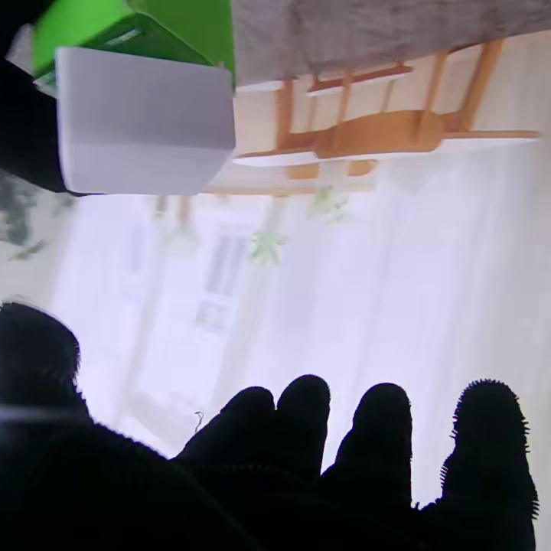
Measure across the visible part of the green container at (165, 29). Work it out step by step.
True span ≈ 7.4 cm
Edges: (32, 43), (232, 32)
Span in the image = √((232 − 32)² + (43 − 32)²) = 200 px
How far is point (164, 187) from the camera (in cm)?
16.4
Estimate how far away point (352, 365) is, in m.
0.472
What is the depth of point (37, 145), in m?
0.190
